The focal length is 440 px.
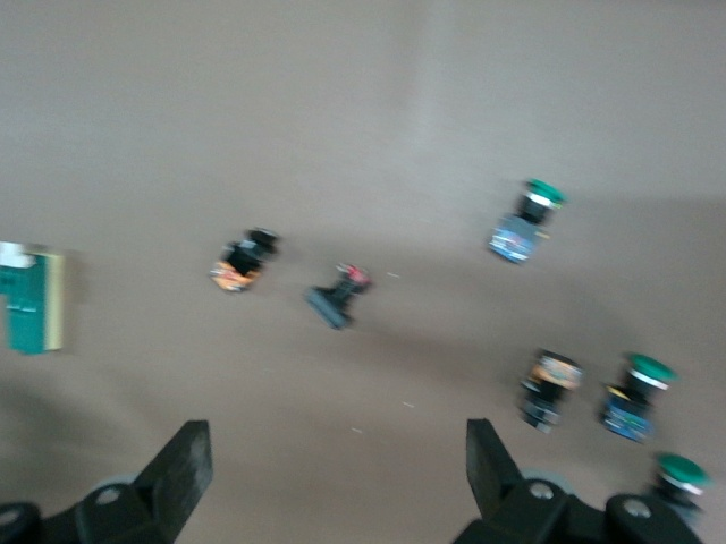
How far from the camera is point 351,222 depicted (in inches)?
18.37

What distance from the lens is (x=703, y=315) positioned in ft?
1.389

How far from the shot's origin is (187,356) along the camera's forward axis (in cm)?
52.1

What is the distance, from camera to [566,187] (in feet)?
1.401

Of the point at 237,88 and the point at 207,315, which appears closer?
the point at 237,88

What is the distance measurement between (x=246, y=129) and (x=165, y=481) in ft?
1.370

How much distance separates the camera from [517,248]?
41.9 centimetres

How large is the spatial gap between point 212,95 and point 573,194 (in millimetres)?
389

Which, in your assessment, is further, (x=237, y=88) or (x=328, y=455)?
(x=328, y=455)

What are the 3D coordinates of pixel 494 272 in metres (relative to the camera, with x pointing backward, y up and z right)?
(-0.450, 0.001, 0.131)

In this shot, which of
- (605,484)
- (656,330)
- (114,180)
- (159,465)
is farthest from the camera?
(114,180)

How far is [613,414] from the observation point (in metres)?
0.428

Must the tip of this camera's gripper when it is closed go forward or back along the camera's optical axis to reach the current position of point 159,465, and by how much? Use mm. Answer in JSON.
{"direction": "back", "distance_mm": 42}

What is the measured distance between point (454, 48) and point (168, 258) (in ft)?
1.259

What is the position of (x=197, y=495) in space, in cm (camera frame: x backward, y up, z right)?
(-14.2, -7.3, -5.5)

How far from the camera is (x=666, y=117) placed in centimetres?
40.5

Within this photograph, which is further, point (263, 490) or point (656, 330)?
point (263, 490)

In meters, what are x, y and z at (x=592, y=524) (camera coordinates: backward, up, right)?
(-0.098, -0.057, 0.051)

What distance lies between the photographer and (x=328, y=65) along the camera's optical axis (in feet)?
1.468

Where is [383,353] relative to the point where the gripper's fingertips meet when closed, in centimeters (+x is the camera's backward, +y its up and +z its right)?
(-31.7, -2.7, 3.0)

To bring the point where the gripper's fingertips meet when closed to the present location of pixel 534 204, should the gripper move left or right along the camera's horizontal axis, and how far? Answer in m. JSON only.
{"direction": "right", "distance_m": 0.170}

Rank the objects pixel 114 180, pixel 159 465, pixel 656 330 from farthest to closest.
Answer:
pixel 114 180 → pixel 656 330 → pixel 159 465

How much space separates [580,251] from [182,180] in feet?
1.414

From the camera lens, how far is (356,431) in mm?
499

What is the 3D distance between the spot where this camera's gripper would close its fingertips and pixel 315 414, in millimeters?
358

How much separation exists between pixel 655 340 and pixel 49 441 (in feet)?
2.407

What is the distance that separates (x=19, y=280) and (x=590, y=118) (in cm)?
63.3
